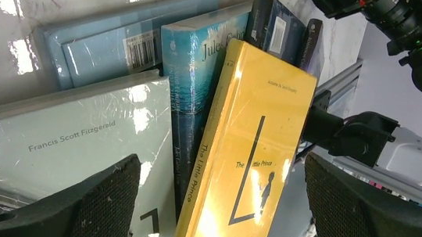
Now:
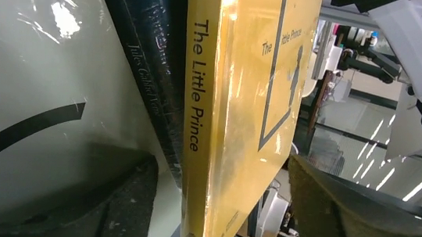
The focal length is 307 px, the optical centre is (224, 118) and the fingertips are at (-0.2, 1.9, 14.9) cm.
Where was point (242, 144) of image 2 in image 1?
[216, 212]
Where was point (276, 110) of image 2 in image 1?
[247, 205]
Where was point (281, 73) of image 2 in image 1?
[252, 182]
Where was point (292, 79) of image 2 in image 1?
[263, 190]
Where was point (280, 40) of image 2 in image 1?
[251, 163]
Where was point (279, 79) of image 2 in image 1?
[250, 185]
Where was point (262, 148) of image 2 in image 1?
[232, 225]
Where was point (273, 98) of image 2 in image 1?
[244, 195]
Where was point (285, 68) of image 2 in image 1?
[256, 181]
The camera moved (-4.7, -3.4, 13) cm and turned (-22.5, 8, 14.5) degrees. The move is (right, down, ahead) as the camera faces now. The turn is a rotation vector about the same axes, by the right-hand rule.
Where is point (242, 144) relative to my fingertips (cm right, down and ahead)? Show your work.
In image 1: (216, 212)
Lens distortion: small
Without the rotation = (216, 212) rotated by (22.5, -8, -14.5) degrees = (182, 94)
Shift in x = 182 - 242 = -60 px
Pixels from centre = 182 - 224 = -42 px
Depth = (focal length · move right - pixels from centre · move ahead) / shift = (307 · (-4.7) - (-42) · 13) / (-60) = (-1442.9 - (-546)) / (-60) = -896.9 / (-60) = 14.9 cm
Right of the camera = (x - centre x) · depth / focal length = (242 - 224) · 14.9 / 307 = 0.9 cm
Down from the camera = (y - centre y) · depth / focal length = (144 - 118) · 14.9 / 307 = 1.3 cm
Offset = (right, down, depth) - fingertips = (0.9, 1.3, 14.9) - (-0.2, 1.9, 14.9) = (1.1, -0.6, 0.0) cm
Between the fingers? yes
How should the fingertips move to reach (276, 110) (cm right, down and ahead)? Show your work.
In image 1: (247, 205)
Lens distortion: small
Without the rotation = (247, 205) rotated by (22.5, -8, -14.5) degrees = (209, 80)
Shift in x = 209 - 276 = -67 px
Pixels from centre = 209 - 224 = -15 px
Depth = (focal length · move right - pixels from centre · move ahead) / shift = (307 · (-4.7) - (-15) · 13) / (-67) = (-1442.9 - (-195)) / (-67) = -1247.9 / (-67) = 18.6 cm
Right of the camera = (x - centre x) · depth / focal length = (276 - 224) · 18.6 / 307 = 3.2 cm
Down from the camera = (y - centre y) · depth / focal length = (110 - 118) · 18.6 / 307 = -0.5 cm
Offset = (right, down, depth) - fingertips = (3.2, -0.5, 18.6) - (-0.2, 1.9, 14.9) = (3.4, -2.4, 3.7) cm
Between the fingers? no
